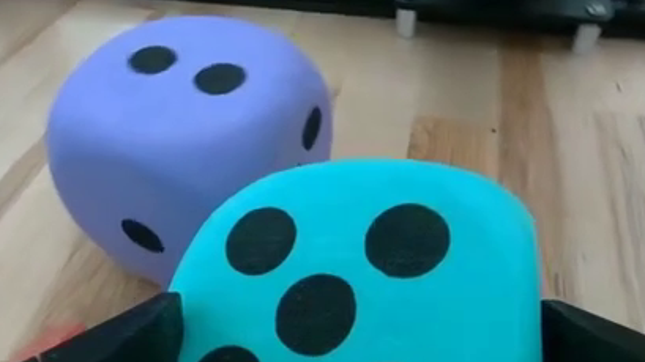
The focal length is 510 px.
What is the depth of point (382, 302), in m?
0.096
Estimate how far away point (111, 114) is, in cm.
15.7
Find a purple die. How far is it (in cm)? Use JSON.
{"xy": [178, 132], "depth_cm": 15.3}
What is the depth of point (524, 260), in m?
0.095
